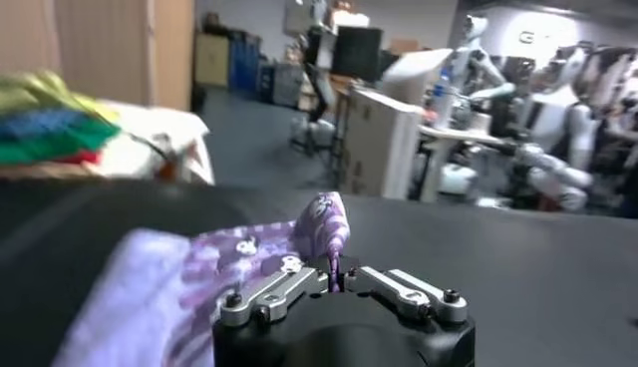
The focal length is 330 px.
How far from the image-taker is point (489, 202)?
7.346 ft

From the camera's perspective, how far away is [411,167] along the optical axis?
4.576 ft

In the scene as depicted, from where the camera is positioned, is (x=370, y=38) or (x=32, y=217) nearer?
(x=32, y=217)

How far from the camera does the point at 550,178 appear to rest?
180.9 centimetres

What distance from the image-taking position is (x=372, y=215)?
22.64 inches

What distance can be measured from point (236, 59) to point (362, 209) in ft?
24.118

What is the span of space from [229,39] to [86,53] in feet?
19.019

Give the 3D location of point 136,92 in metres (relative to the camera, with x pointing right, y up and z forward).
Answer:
(-1.059, 0.533, 1.877)

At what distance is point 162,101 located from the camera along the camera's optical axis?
2113 millimetres

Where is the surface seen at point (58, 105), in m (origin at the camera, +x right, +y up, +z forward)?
(-0.481, 0.146, 0.596)

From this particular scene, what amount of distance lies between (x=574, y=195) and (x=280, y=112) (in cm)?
435.7

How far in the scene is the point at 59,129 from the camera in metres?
0.579

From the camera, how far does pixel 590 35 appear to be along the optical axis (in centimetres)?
560.9

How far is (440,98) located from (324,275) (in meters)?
1.396

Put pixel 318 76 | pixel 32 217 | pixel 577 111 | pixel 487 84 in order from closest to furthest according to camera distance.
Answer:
pixel 32 217, pixel 577 111, pixel 487 84, pixel 318 76

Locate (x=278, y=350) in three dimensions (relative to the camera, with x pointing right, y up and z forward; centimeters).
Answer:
(-1.7, -7.0, 13.7)

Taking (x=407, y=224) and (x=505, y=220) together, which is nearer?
(x=407, y=224)

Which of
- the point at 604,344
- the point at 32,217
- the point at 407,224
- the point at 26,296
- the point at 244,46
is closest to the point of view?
the point at 26,296

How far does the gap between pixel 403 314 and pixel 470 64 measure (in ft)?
9.797

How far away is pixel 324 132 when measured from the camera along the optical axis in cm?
379.3

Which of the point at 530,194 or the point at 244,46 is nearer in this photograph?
the point at 530,194

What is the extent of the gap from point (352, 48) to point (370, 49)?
11.7 centimetres

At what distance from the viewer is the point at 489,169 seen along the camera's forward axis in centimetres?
394.5
